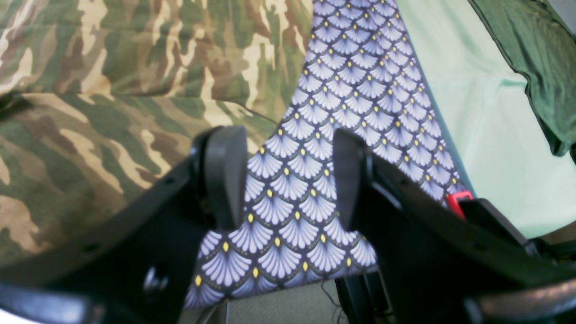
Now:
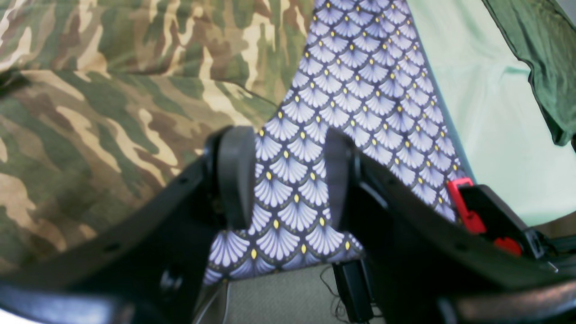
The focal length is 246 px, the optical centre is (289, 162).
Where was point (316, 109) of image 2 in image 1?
[315, 125]
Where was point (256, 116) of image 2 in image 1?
[256, 134]
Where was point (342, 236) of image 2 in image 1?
[343, 252]
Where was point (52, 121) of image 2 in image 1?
[55, 143]
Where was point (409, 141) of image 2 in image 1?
[408, 156]
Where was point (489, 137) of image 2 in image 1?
[488, 150]
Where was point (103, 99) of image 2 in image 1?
[106, 121]
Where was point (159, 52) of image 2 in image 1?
[162, 73]
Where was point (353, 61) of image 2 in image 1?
[351, 77]
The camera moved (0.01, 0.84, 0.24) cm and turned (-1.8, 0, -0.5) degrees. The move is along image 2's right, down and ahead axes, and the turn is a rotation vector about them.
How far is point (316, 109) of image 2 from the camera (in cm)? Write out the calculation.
Match in image 1: (315, 125)
Lens distortion: small
With the camera's turn undone = (315, 125) rotated by (1.8, 0, 0.5) degrees = (315, 117)
Shift in y = 117 − 109 = 8 px, too small to triangulate
Depth by eye ≈ 24.5 cm
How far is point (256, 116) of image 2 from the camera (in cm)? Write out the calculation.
Match in image 1: (256, 134)
Lens distortion: small
With the camera's turn undone = (256, 134) rotated by (1.8, 0, 0.5) degrees = (256, 126)
Shift in y = 126 − 116 = 10 px
Pixels from centre = 126 − 162 = -36 px
Depth = (focal length × move down − pixels from centre × move ahead) ÷ shift = (246 × 0.84 − (-36) × 0.24) ÷ 10 = (206.64 − (-8.64)) ÷ 10 = 215.28 ÷ 10 = 21.5 cm
